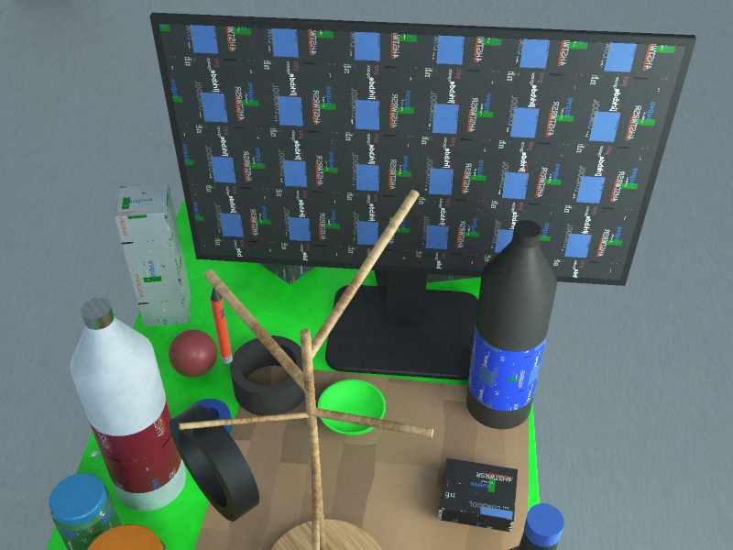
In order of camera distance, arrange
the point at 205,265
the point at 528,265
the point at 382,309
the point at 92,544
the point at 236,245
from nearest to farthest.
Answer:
the point at 92,544 < the point at 528,265 < the point at 236,245 < the point at 382,309 < the point at 205,265

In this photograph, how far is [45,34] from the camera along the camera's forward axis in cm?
339.0

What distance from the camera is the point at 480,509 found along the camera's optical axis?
1.004 m

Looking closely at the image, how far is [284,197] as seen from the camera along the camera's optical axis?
109.1 cm

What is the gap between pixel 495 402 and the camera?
1087mm

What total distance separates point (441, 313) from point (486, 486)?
31.1 centimetres

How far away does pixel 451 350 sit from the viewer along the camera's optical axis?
121.2 cm

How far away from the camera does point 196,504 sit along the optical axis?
3.426 ft

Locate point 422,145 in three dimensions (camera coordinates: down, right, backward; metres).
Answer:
(-0.155, 0.067, -1.015)

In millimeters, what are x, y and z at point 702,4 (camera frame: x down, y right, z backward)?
(-1137, 1410, -3560)

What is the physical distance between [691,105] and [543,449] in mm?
1623

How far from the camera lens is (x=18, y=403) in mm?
2052

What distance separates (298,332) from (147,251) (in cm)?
24.8

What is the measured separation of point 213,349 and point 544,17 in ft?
9.017

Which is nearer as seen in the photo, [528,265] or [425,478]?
[528,265]

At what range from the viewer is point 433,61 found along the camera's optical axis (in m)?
0.938

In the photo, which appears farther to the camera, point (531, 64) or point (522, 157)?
point (522, 157)
